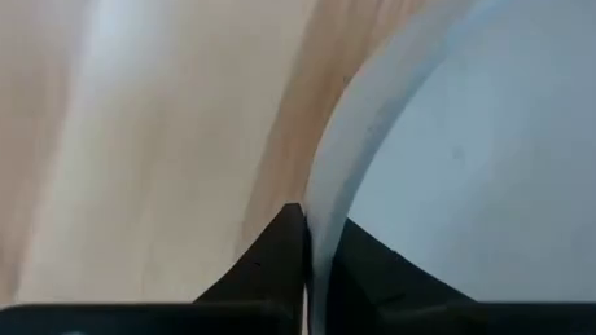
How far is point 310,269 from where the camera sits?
0.085 m

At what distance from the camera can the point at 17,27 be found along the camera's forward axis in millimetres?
155

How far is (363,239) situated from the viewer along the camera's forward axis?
8.3 cm

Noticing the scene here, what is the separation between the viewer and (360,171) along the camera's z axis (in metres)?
0.078

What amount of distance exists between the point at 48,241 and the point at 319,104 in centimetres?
13.6

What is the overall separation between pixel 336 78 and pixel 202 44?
0.059 meters

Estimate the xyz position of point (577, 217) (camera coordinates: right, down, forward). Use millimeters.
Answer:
(86, 15, 137)

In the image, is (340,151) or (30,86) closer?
(340,151)

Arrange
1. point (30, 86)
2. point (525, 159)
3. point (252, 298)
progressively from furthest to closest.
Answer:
point (30, 86)
point (525, 159)
point (252, 298)

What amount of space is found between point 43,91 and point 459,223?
0.538 feet

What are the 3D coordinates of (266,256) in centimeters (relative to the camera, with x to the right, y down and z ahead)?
(-0.6, 1.6, 7.4)

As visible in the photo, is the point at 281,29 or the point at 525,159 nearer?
the point at 525,159

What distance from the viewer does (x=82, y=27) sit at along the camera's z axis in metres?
0.160

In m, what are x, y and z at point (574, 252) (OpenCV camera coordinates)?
(0.087, 0.027, 0.140)

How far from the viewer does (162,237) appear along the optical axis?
0.624 feet

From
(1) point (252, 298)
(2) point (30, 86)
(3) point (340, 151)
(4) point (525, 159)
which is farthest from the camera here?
(2) point (30, 86)

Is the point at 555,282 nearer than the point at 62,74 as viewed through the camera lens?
Yes

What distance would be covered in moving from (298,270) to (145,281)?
0.148m

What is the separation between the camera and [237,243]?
19.8 cm

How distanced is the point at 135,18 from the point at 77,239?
10.1 centimetres

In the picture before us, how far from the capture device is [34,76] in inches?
6.35

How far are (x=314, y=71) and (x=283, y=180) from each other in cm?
5.1

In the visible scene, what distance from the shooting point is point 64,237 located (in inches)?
7.15
